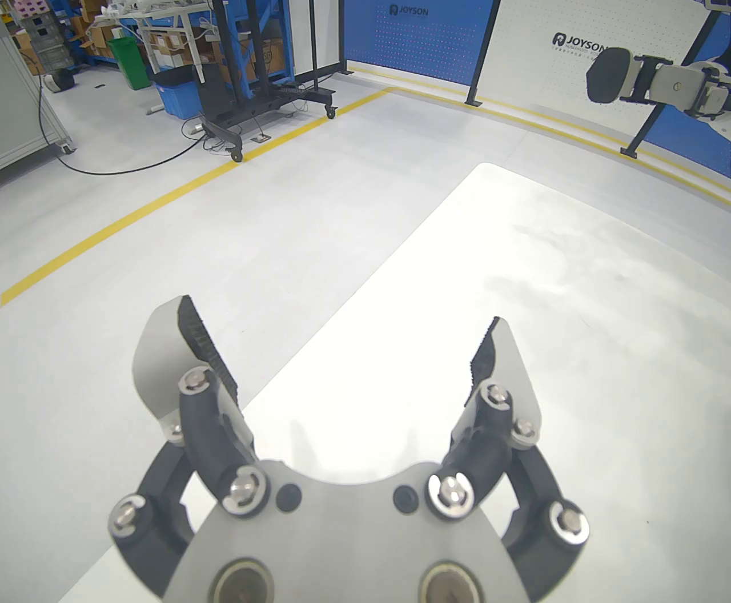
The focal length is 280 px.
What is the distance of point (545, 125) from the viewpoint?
90.86 inches

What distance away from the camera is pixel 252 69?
222.1 cm

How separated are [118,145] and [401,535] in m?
2.942

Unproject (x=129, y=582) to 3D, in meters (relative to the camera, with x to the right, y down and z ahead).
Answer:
(-0.178, 0.224, 0.194)

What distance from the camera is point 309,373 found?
1.043 ft

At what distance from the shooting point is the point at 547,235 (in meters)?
0.498

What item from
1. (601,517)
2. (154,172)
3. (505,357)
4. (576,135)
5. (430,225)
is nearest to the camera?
(505,357)

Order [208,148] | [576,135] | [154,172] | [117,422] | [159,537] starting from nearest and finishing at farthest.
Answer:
[159,537] < [117,422] < [154,172] < [208,148] < [576,135]

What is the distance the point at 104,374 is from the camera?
0.937 m

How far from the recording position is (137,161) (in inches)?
71.51

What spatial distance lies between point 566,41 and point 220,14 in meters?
2.508

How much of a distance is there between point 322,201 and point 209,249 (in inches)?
26.27

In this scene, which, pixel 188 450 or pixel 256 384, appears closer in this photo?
pixel 188 450

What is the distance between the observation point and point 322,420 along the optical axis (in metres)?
0.287

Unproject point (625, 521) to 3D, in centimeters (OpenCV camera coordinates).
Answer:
(28.1, 22.0, 24.5)

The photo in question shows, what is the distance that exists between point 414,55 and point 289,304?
300.4 centimetres

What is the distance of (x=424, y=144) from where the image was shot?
201.9 cm

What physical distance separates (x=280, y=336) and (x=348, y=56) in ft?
11.467

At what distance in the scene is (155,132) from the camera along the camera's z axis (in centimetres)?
210.7

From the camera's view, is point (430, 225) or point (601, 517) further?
point (430, 225)

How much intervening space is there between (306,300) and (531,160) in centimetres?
201.1

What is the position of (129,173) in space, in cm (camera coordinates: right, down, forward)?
(-146.5, -88.2, 173.2)
